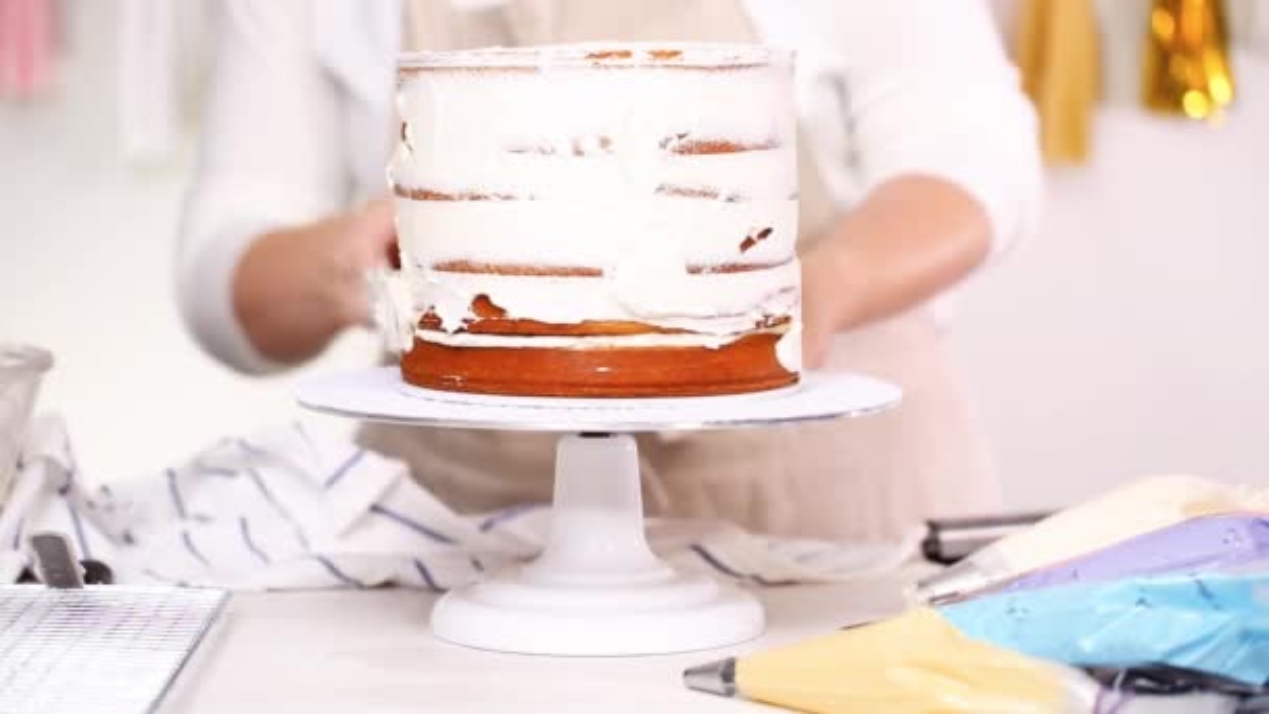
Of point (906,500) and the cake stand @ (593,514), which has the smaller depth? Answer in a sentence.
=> That would be the cake stand @ (593,514).
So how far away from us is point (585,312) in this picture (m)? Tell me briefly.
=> Roughly 1.59 meters from the viewpoint.
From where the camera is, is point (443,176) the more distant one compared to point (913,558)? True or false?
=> false
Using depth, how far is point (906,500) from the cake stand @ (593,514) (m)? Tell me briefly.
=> Roughly 0.63 meters in a straight line.
